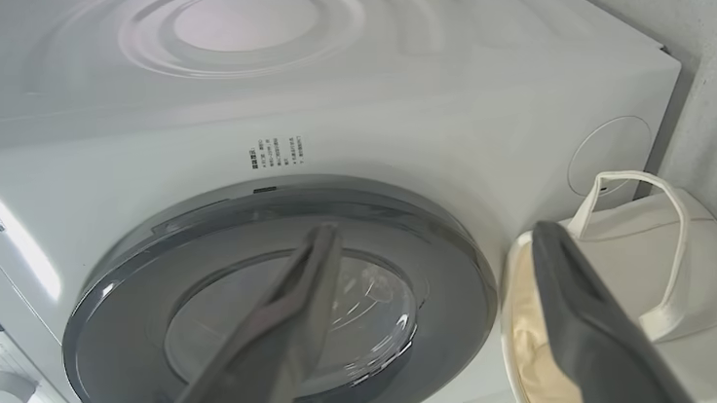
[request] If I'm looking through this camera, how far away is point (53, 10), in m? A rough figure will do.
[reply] 0.65 meters from the camera.
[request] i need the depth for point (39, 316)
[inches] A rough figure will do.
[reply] I'd estimate 21 inches.
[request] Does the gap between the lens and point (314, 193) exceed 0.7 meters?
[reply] No.
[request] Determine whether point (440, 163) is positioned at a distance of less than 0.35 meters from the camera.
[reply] No.
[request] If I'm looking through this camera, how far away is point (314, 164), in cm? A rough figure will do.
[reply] Point (314, 164) sits about 47 centimeters away.
